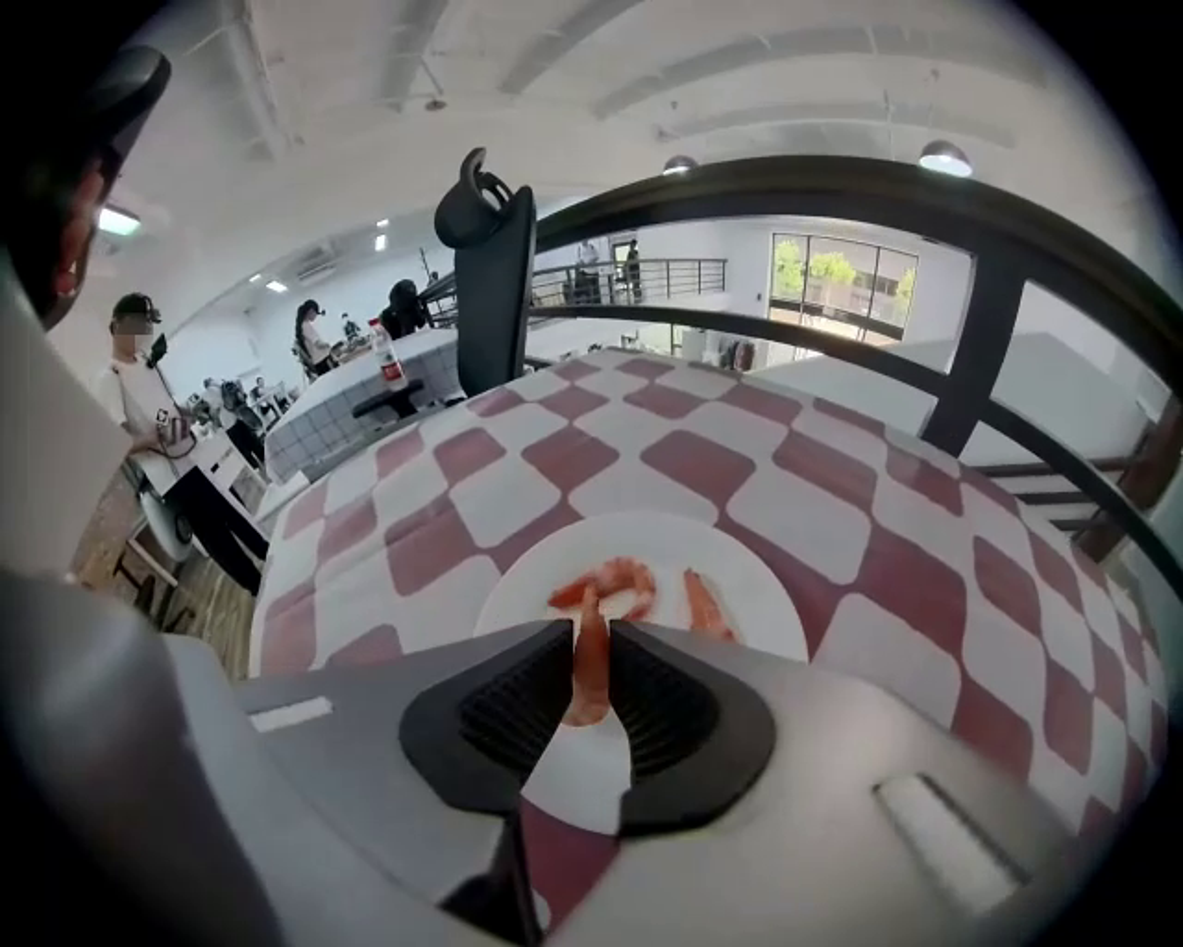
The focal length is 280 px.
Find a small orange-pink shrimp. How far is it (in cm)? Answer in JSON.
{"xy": [621, 574], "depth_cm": 14.3}
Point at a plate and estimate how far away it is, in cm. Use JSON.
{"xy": [695, 548], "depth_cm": 14.3}
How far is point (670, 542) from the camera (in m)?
0.15
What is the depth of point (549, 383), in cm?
38.5
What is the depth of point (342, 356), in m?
2.18
